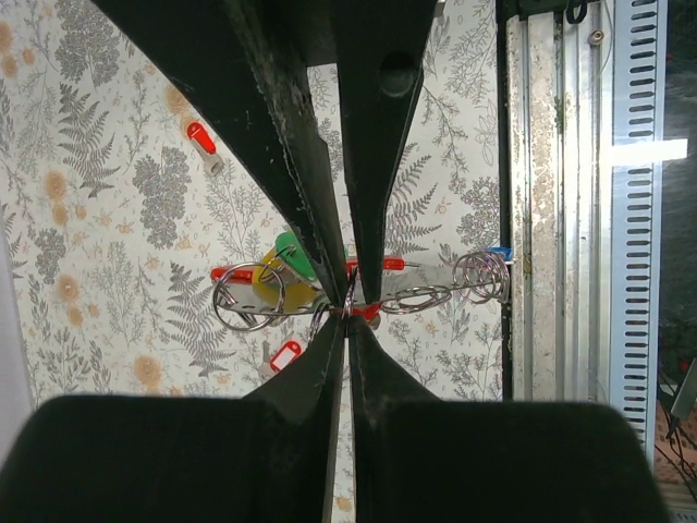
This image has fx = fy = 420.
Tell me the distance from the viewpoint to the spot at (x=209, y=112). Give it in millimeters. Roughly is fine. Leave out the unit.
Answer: 86
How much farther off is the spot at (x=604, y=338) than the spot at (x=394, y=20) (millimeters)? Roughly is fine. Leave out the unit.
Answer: 338
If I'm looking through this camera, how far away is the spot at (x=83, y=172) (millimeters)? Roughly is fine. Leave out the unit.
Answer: 570
